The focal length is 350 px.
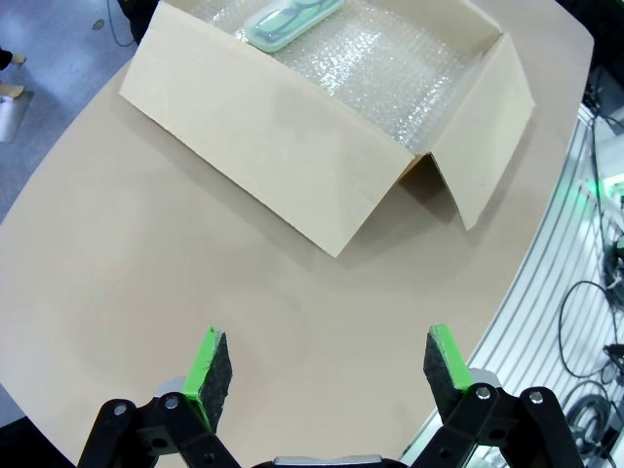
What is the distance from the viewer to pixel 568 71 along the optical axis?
486 mm

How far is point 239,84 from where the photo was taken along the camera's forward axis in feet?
1.09

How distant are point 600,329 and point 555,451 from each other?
2.515 ft

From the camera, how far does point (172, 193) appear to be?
1.263 feet

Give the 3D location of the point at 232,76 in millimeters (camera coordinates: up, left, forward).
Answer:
(167, 81, 331)

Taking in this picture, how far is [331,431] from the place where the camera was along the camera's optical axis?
0.36 metres

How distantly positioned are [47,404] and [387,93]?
1.957 ft

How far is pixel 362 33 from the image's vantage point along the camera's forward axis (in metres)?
0.44

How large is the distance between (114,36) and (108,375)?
1.84 metres

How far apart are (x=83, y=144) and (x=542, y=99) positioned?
690 millimetres

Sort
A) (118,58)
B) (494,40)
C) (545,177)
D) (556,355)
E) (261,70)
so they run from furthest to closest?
1. (118,58)
2. (556,355)
3. (545,177)
4. (494,40)
5. (261,70)

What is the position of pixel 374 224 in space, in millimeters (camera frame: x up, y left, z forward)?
(17, -73, 402)

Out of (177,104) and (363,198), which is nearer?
(363,198)

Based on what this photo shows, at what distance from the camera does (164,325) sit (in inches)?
14.21

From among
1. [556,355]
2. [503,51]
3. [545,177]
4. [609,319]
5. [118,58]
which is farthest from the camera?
[118,58]

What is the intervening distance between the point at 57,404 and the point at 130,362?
134 mm

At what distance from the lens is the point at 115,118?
0.39 meters

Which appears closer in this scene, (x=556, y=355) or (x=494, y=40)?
(x=494, y=40)

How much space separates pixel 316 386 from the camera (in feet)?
1.20

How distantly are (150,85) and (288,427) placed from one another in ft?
1.39

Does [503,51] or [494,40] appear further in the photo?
[494,40]

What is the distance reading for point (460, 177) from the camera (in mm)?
336

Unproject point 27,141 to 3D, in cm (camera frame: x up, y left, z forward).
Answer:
(49.2, 143.3, 132.5)
